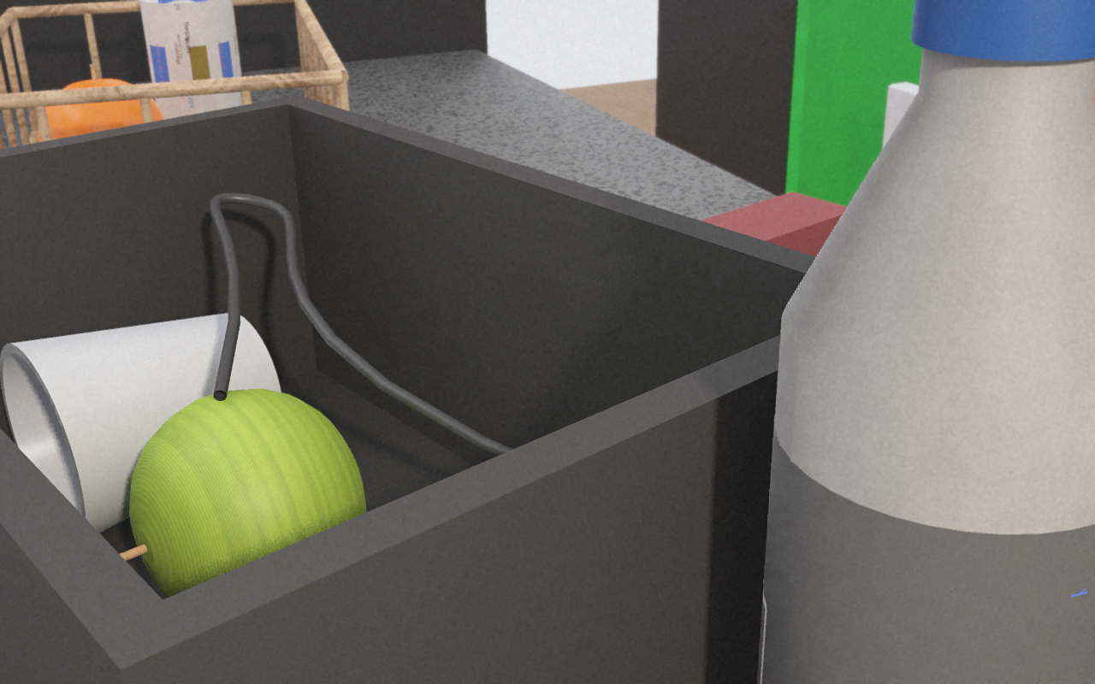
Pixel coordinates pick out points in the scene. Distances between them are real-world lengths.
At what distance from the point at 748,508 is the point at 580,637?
0.049 m

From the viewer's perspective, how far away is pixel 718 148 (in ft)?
10.498

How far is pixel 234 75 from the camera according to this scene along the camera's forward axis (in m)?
0.832

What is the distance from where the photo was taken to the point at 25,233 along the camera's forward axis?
426 mm

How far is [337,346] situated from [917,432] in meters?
0.226

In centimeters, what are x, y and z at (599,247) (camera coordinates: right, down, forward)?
(1.5, -2.8, 35.6)

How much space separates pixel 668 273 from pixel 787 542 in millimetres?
134

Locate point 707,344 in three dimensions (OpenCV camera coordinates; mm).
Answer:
(44, 1, 332)

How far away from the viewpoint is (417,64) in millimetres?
1149

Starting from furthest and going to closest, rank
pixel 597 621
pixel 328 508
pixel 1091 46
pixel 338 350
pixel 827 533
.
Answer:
pixel 338 350
pixel 328 508
pixel 597 621
pixel 827 533
pixel 1091 46

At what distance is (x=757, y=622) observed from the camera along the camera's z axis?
0.274 metres

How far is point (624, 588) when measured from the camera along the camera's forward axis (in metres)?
0.236

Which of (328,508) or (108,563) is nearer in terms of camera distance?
(108,563)

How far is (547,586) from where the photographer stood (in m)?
0.221

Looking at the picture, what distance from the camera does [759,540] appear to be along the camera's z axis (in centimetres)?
26.4

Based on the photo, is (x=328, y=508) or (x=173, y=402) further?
(x=173, y=402)

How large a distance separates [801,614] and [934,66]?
9.7cm

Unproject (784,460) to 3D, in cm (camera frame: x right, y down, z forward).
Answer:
(4.2, 2.1, 21.3)

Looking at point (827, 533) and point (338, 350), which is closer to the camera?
point (827, 533)

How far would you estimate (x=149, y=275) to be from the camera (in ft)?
1.514

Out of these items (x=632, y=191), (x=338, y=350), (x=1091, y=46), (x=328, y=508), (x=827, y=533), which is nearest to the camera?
(x=1091, y=46)

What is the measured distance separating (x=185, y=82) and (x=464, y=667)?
0.484m

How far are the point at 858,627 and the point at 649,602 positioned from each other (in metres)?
0.051
